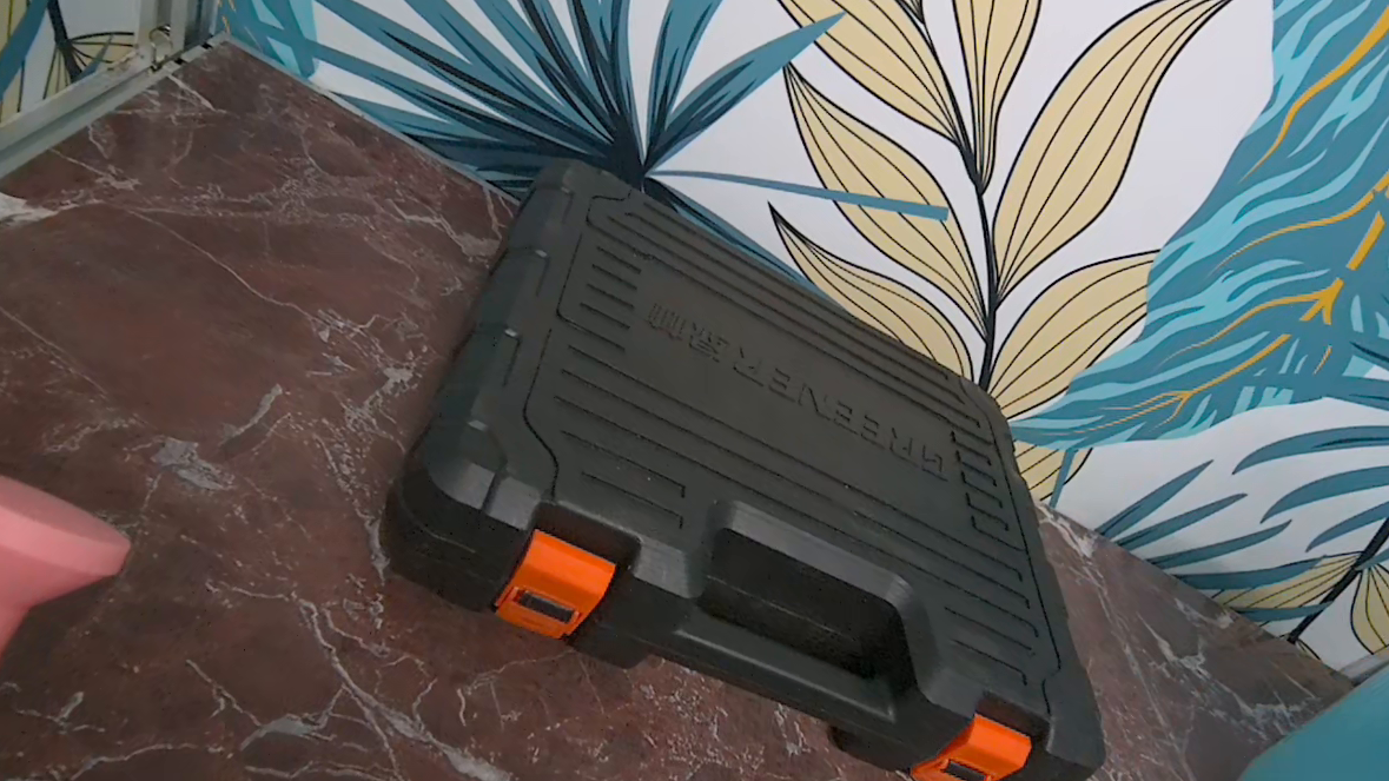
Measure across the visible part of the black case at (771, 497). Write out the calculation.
Physical size ≈ 35.0 cm
Opposite edges: (456, 354), (1068, 632)
Size in the image = sqrt((1068 - 456)^2 + (632 - 354)^2) = 672 px
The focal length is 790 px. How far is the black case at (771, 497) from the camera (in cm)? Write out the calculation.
Depth = focal length * physical size / size in the image = 790 * 35.0 / 672 = 41.1 cm
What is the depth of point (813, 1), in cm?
50.5
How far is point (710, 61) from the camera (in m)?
0.532
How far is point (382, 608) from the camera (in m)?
0.334
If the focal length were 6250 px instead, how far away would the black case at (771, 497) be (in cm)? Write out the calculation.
Depth = focal length * physical size / size in the image = 6250 * 35.0 / 672 = 325.5 cm
